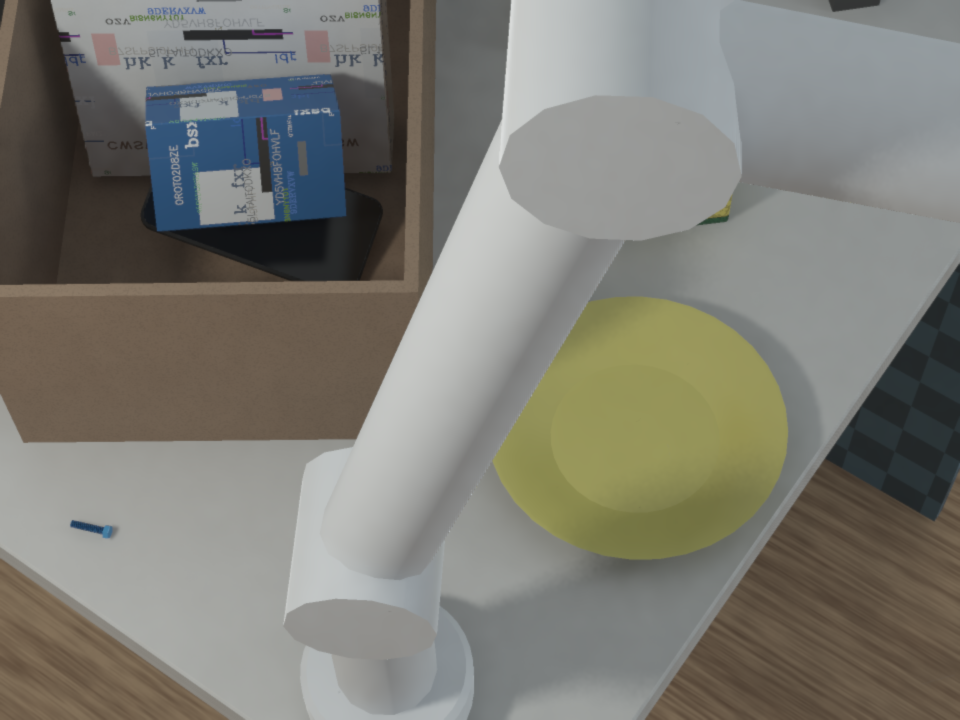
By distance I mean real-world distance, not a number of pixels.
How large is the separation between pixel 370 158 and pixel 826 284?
0.32m

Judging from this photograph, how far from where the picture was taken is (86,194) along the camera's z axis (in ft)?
4.22

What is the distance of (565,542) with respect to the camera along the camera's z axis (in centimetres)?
114.7

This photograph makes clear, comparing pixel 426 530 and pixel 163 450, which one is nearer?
pixel 426 530

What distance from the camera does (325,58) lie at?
47.42 inches

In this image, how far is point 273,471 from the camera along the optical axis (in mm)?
1176

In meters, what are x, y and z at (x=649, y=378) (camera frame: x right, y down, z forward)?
(0.109, 0.012, 1.202)

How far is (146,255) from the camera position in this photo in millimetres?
1260

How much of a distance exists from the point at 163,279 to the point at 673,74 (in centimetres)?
73.9

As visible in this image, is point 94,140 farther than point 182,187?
Yes

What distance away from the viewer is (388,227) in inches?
49.93

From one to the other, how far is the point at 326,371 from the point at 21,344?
179 millimetres

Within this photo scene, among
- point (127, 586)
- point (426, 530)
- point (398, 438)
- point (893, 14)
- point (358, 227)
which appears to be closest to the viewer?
point (398, 438)

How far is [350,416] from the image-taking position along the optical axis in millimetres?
1162

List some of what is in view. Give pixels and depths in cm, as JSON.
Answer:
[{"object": "box", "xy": [245, 152], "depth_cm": 114.7}, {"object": "plate", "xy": [647, 432], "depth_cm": 118.1}]

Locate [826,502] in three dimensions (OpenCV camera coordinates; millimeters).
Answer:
(408, 168, 2198)

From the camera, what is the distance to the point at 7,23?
1149 mm

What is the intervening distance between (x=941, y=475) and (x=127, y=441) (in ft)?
3.86
